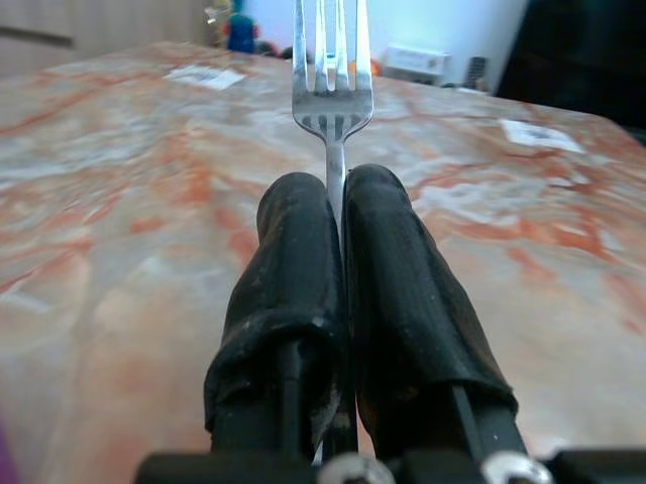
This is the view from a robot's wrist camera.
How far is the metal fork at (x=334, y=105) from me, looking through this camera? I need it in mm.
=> It's 121 millimetres away.
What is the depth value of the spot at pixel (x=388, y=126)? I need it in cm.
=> The spot at pixel (x=388, y=126) sits about 55.0 centimetres away.
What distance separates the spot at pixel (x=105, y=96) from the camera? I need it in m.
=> Estimated at 0.522 metres.
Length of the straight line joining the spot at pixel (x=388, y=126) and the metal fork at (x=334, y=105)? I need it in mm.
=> That's roughly 453 millimetres.
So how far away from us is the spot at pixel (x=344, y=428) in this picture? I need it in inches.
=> 3.1 inches or so.
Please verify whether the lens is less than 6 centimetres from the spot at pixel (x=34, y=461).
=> No
